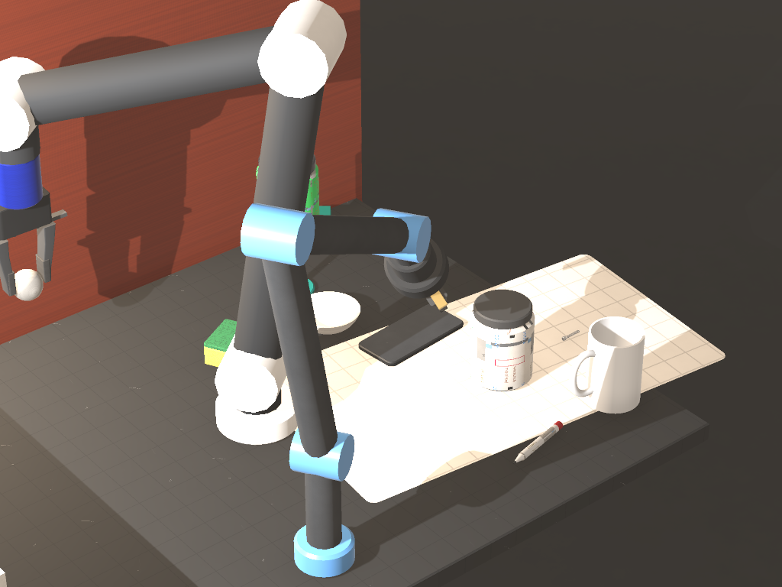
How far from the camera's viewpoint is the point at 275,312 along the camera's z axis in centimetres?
230.3

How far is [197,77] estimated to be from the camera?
8.316ft

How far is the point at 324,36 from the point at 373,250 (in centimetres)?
26.2

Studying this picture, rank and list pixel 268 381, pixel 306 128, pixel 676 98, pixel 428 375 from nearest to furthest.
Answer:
pixel 306 128
pixel 268 381
pixel 428 375
pixel 676 98

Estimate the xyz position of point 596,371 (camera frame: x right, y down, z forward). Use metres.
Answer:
(0.278, 0.106, 2.839)

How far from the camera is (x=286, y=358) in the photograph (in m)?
2.36

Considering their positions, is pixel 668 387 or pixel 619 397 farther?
pixel 668 387

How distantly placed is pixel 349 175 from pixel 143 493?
2.571 feet

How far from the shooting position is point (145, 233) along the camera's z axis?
3.09m

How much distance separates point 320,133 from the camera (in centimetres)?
323.3

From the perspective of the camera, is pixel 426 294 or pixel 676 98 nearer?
pixel 426 294

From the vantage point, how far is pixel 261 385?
9.041 feet

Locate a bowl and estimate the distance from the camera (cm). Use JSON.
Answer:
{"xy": [334, 311], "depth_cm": 306.3}

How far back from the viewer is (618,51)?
5.36 metres

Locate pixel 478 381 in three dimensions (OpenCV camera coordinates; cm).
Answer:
(12.1, 12.2, 290.8)

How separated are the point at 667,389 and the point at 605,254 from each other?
502mm

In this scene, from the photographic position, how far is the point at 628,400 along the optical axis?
2.86 meters

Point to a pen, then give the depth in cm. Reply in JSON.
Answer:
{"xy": [539, 442], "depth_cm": 279.5}

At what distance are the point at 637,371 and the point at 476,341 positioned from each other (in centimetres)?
22.3
